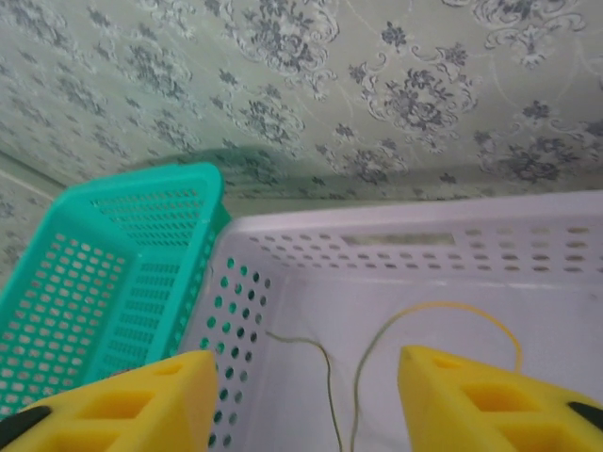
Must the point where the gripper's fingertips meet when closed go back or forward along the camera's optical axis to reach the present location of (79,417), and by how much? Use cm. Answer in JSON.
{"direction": "back", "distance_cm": 3.1}

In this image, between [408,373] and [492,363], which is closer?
[408,373]

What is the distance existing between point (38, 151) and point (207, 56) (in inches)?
16.60

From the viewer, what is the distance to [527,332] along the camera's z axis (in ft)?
0.70

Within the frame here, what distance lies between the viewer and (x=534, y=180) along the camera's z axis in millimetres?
245

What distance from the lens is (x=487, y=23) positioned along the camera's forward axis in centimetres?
15.9

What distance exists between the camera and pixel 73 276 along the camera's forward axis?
1.309ft

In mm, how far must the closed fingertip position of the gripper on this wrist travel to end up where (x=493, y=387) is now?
43

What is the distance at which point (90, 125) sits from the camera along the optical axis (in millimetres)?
378

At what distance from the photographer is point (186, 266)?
9.41 inches

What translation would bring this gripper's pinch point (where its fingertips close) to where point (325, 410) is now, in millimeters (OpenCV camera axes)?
(15, 92, 160)

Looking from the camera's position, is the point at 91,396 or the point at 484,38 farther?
the point at 484,38

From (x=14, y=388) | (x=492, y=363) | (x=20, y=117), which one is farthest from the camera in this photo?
(x=20, y=117)

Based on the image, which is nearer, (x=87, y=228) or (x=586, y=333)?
(x=586, y=333)

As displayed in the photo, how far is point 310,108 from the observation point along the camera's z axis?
9.77 inches

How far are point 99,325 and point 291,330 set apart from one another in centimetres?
25.2

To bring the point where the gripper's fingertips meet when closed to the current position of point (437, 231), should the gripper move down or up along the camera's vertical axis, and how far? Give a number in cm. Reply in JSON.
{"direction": "up", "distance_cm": 3.3}

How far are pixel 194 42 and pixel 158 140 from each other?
6.35 inches

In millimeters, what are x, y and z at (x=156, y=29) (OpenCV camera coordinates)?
(-90, -121, 224)

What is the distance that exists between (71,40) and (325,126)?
19.1 cm

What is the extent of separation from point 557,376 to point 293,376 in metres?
0.17

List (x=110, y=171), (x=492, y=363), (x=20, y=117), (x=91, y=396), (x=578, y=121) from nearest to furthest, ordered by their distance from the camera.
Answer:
(x=91, y=396) < (x=578, y=121) < (x=492, y=363) < (x=20, y=117) < (x=110, y=171)

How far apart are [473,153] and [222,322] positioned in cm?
20.6

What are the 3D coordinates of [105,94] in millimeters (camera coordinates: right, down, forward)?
(-169, -113, 313)

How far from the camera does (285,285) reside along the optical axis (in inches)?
12.36

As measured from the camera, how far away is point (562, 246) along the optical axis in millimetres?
185

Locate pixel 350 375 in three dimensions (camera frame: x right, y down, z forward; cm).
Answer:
(3.3, 10.3, 25.5)
